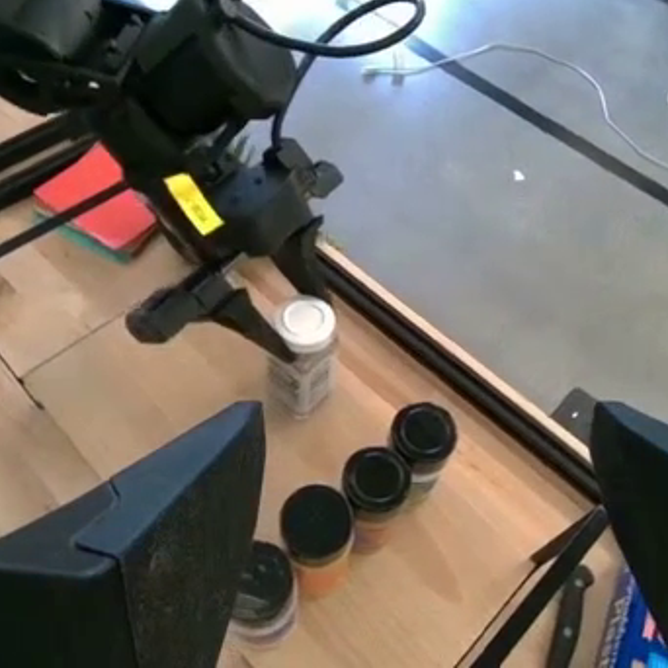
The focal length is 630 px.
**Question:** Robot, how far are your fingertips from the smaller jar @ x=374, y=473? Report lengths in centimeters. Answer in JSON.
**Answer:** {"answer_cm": 30}

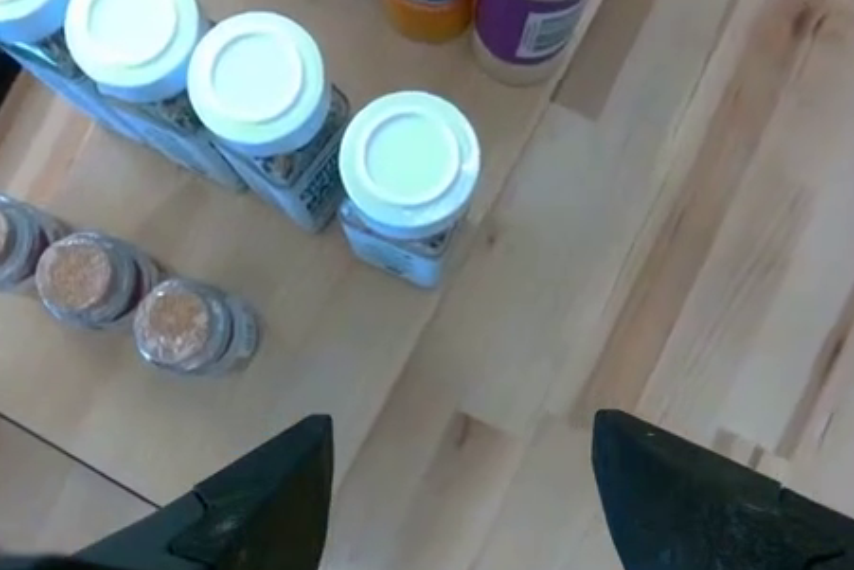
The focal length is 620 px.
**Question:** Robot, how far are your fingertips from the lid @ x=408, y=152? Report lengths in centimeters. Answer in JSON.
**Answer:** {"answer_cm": 11}

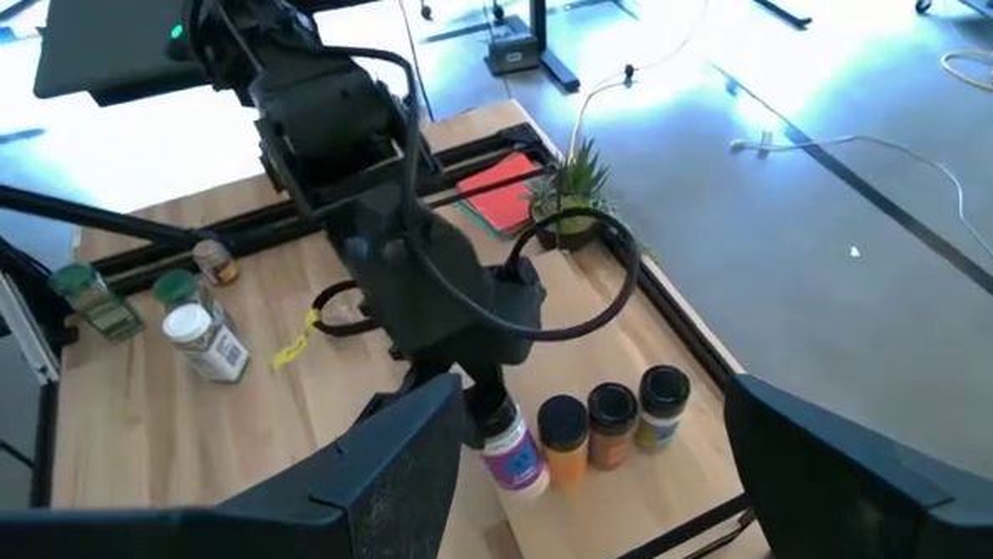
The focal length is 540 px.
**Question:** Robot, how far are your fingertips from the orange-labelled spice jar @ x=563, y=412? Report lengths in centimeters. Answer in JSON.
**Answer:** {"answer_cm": 36}

